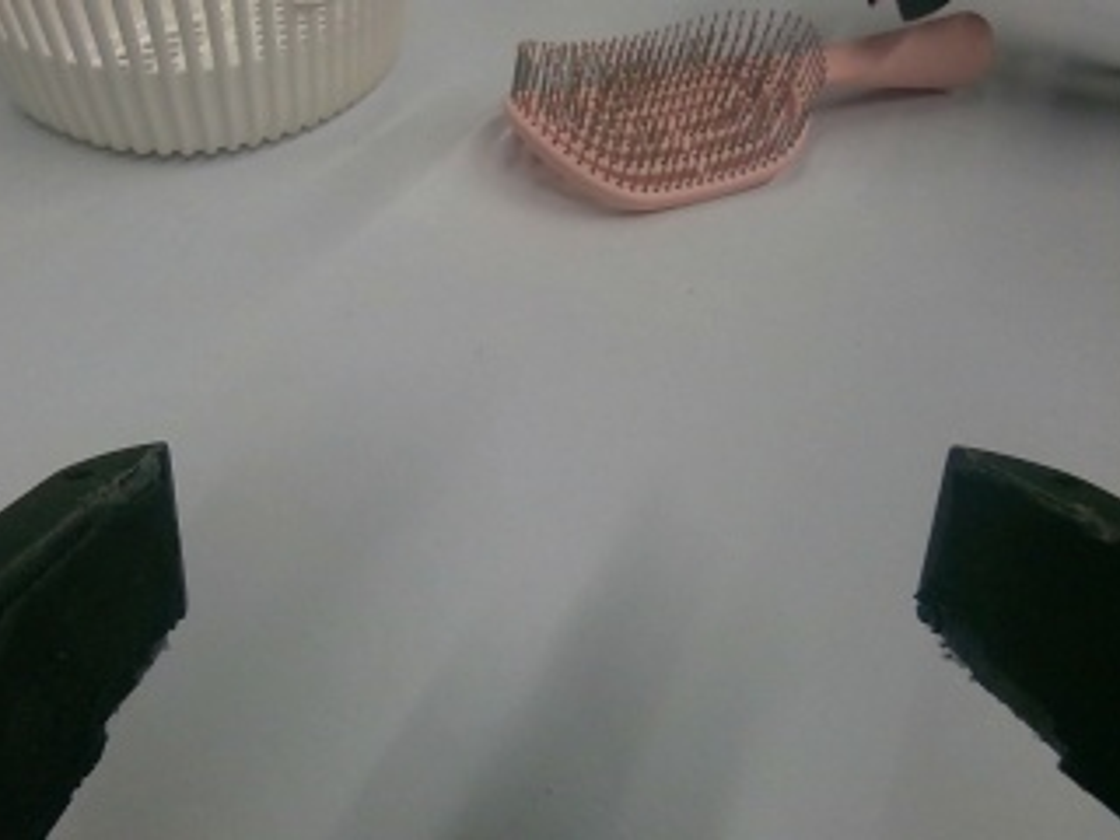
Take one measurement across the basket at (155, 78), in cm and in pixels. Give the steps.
True span ~ 12.1 cm
Edge pixels: (1, 77), (379, 77)
Span in the image = 379 - 1 = 378 px
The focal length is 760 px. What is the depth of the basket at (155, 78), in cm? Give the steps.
Depth = focal length * true span / span in the image = 760 * 12.1 / 378 = 24.3 cm
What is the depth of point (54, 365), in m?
0.19
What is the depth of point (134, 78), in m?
0.22
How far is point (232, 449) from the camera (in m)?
0.18
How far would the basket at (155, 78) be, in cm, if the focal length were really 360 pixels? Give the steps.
Depth = focal length * true span / span in the image = 360 * 12.1 / 378 = 11.5 cm
